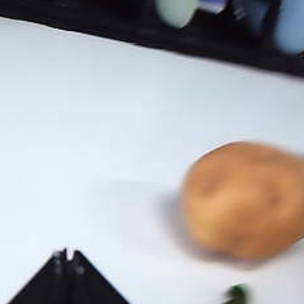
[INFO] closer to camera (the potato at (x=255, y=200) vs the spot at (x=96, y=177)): the potato at (x=255, y=200)
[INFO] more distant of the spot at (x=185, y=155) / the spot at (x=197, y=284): the spot at (x=185, y=155)
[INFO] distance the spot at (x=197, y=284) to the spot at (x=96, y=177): 3.7 inches
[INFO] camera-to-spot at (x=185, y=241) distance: 13.9 inches
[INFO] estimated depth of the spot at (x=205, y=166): 13.0 inches
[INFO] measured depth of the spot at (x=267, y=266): 14.3 inches
